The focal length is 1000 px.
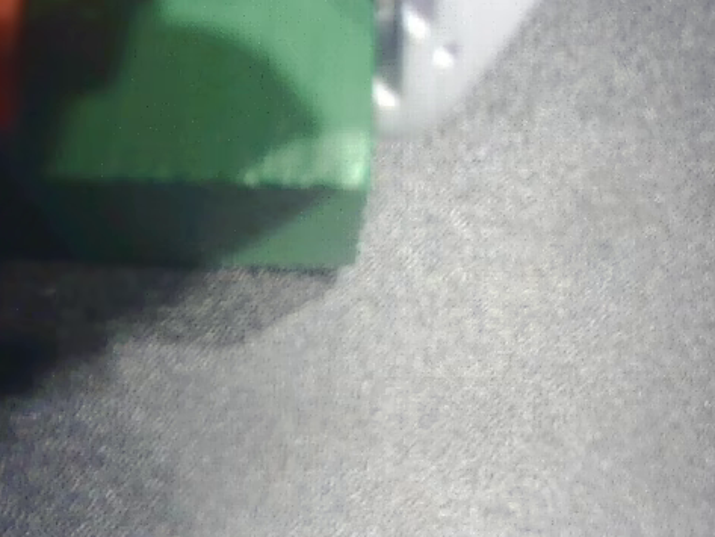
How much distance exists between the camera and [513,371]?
0.142 ft

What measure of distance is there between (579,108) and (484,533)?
0.021 m

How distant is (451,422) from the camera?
0.137ft

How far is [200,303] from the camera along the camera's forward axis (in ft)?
0.136

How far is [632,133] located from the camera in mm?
47

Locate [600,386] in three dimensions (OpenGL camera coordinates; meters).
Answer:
(0.011, -0.005, -0.043)

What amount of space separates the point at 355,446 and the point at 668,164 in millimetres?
20

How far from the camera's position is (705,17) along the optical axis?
0.050m

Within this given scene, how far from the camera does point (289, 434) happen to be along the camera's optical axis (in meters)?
0.041

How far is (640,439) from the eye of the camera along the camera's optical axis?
43 millimetres

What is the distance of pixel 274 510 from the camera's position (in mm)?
40

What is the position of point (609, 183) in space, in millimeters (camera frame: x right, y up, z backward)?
(12, 4, -46)

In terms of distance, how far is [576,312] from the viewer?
44 millimetres

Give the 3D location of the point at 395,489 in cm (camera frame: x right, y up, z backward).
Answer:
(0.2, -0.9, -4.1)
